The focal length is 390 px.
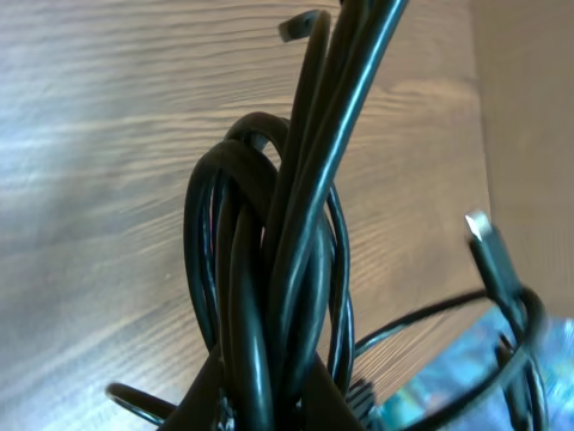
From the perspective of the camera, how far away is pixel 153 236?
340 mm

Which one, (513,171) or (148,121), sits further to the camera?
(513,171)

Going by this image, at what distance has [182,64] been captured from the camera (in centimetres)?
35.3

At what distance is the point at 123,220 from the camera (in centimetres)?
32.4

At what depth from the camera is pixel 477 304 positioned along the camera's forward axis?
71.1 cm

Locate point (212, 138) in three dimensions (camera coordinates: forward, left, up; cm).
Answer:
(37.4, 7.2, 7.5)

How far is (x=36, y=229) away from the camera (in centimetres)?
28.4

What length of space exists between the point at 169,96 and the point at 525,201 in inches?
24.61

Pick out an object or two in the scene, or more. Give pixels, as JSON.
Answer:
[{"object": "loose plug", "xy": [483, 234]}]

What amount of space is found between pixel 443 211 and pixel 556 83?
10.08 inches

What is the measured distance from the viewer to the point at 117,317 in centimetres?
32.2

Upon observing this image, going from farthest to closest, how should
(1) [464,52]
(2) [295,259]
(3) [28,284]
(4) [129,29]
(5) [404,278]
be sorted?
(1) [464,52]
(5) [404,278]
(4) [129,29]
(3) [28,284]
(2) [295,259]

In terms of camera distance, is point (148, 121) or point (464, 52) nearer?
point (148, 121)

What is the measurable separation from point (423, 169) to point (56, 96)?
1.618 ft

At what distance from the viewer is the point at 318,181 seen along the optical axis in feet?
0.21

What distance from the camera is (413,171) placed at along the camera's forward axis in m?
0.58

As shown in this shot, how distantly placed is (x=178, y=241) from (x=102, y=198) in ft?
0.25

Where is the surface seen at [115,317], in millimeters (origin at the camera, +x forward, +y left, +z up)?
(321, 144, -86)
